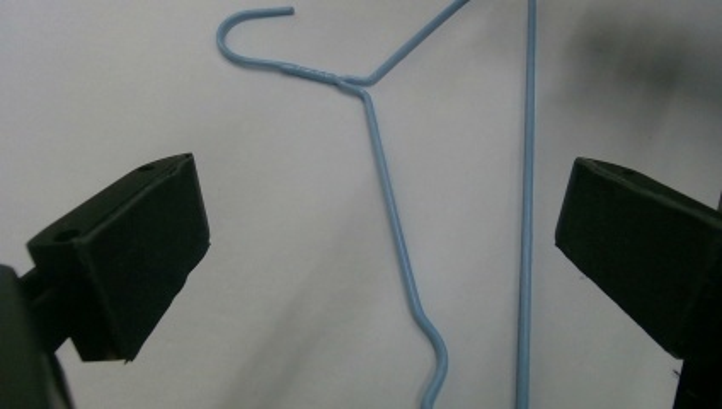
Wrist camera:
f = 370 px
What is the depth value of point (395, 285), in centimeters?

About 16.9 centimeters.

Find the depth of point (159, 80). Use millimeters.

About 209 millimeters.

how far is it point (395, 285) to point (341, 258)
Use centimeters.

About 2.8 centimeters.

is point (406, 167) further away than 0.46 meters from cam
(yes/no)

No.

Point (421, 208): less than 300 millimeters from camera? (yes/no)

Yes.

